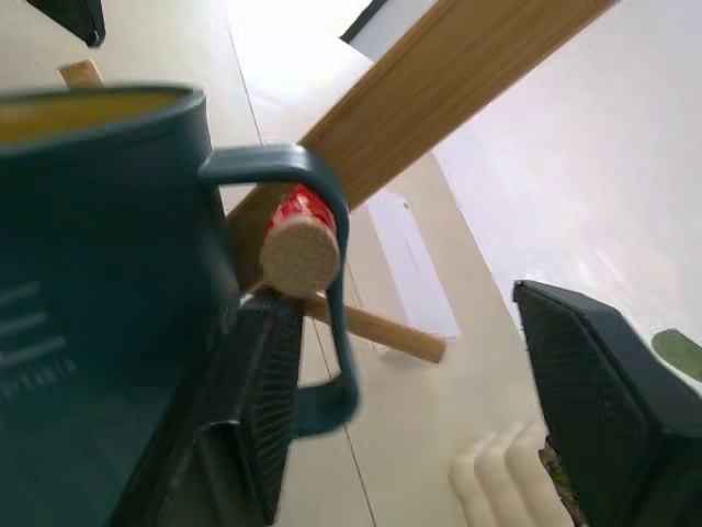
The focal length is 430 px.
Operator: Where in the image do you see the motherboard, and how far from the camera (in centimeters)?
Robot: I can't find the motherboard in this picture.
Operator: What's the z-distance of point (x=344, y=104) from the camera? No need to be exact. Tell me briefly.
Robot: Somewhere near 11 centimetres.
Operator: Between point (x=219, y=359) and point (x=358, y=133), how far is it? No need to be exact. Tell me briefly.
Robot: Around 7 centimetres.
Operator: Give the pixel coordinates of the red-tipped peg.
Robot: (x=296, y=247)
